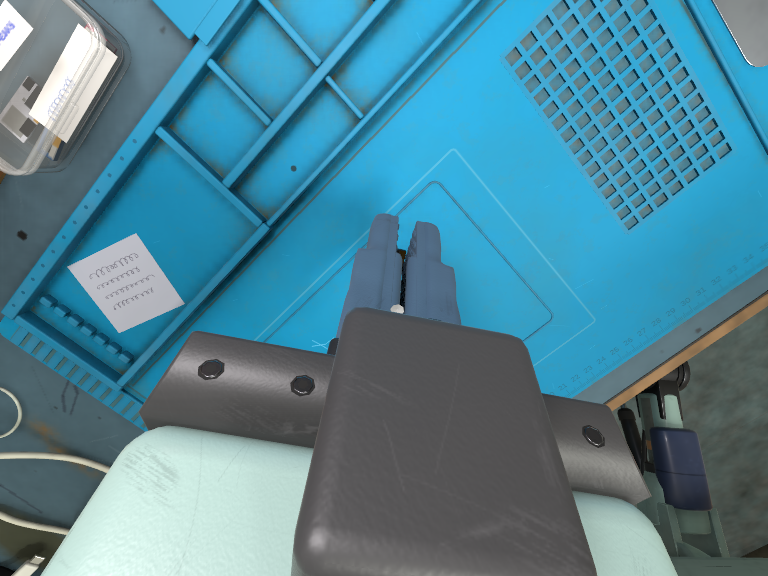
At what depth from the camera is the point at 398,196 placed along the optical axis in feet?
0.628

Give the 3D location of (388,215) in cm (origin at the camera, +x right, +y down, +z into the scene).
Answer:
(0.2, -3.0, 14.5)

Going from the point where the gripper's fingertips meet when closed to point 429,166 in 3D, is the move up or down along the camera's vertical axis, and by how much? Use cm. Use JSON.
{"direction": "up", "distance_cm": 4.6}

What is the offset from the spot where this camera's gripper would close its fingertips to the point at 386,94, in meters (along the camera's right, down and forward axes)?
(-0.006, -0.074, 0.011)

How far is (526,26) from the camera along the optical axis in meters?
0.165

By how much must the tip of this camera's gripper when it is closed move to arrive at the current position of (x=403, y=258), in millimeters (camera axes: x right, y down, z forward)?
(1, 6, 4)

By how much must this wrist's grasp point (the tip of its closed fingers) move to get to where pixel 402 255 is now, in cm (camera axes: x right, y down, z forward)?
(0.1, 0.5, 0.3)

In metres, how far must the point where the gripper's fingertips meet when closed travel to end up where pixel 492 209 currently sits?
0.069

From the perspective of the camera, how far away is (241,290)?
21.0 centimetres

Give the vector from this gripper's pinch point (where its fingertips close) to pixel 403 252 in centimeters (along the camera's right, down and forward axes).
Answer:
(0.1, 0.3, 0.3)

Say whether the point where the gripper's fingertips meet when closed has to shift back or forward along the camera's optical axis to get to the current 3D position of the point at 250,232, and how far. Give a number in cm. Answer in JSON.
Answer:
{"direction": "forward", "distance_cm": 4.1}

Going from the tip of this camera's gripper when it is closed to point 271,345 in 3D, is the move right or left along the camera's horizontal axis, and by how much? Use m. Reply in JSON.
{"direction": "left", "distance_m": 0.032}

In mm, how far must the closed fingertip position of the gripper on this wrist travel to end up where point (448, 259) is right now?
56

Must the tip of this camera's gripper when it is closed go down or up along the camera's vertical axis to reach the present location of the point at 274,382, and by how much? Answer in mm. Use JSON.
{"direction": "down", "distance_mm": 38}

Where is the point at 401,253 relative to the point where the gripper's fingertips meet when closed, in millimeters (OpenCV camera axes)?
(0, 4, 3)

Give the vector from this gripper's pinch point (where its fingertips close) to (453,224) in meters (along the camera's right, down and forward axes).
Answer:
(0.032, -0.016, 0.040)

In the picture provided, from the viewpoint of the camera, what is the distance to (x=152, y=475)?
0.168ft
